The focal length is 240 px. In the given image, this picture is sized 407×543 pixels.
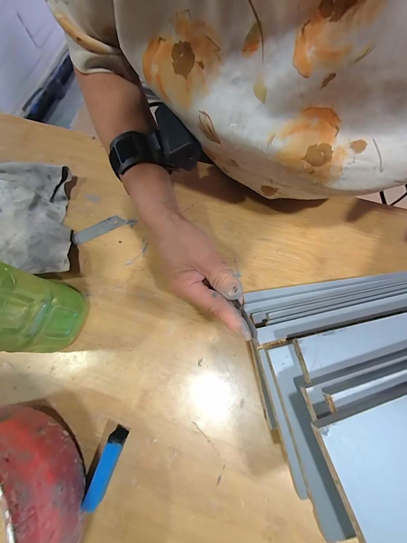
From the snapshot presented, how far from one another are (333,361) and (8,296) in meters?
0.240

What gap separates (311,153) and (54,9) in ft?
0.831

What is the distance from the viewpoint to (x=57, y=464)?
0.198 metres

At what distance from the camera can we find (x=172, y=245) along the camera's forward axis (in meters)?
0.218

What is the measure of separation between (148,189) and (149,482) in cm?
28.9

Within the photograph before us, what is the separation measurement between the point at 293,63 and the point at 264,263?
19.0 cm

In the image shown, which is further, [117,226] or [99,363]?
[117,226]

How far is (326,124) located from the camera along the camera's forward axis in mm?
186

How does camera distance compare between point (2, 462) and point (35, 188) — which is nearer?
point (2, 462)

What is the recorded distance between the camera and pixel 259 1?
15.4 centimetres

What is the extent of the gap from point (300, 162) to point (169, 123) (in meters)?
0.138

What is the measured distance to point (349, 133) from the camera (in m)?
0.183

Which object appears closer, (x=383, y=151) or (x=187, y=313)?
(x=383, y=151)

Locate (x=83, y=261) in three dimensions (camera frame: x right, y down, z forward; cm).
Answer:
(-15.5, -1.3, 30.8)

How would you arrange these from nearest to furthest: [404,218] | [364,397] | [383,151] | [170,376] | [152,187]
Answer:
[364,397]
[383,151]
[152,187]
[170,376]
[404,218]

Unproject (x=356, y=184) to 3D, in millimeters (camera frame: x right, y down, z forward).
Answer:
(126, -72, 196)

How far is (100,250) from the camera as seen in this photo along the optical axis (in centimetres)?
31.3

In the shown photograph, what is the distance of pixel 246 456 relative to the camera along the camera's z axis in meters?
0.239

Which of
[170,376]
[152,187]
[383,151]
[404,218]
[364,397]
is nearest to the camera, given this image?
[364,397]

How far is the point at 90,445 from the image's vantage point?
0.803 feet

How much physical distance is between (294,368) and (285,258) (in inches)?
6.04

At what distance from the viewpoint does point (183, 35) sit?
17.6 cm

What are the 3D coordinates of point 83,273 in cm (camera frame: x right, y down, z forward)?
(-15.2, 0.3, 30.3)
